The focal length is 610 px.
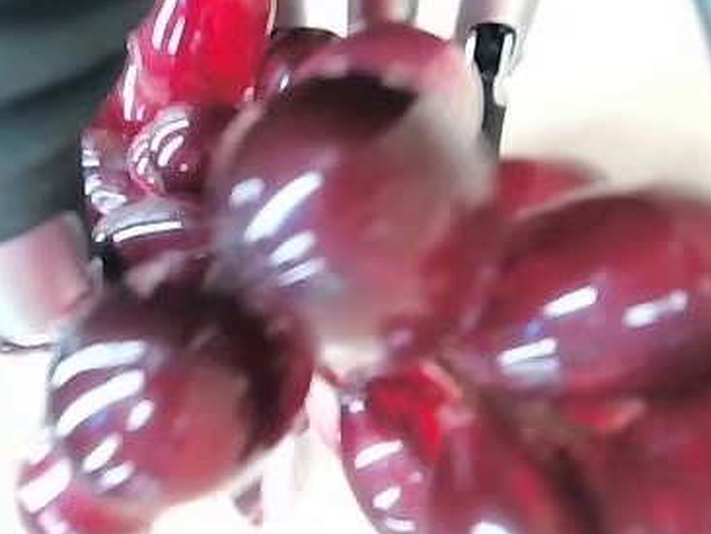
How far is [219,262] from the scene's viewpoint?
8.9 centimetres

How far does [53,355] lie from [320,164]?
0.161ft

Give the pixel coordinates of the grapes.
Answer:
[367, 250]

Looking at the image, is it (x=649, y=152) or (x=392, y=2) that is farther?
(x=649, y=152)

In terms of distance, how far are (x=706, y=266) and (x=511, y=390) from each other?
3.2 centimetres

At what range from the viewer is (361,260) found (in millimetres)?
79

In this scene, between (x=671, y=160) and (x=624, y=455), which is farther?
(x=671, y=160)

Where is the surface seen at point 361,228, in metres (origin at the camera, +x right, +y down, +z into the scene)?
(0.001, -0.005, 0.078)

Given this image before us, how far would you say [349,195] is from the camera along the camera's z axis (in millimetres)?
77

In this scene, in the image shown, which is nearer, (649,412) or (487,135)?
(649,412)

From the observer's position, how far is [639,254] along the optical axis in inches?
3.49

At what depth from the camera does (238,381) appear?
0.285 feet

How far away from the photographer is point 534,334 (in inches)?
3.65

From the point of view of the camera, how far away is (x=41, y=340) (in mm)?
94

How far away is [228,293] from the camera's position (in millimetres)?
88

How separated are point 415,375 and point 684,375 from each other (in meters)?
0.040

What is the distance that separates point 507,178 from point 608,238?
0.099 feet

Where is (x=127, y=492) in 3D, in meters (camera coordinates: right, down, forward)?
(-0.031, 0.031, 0.083)
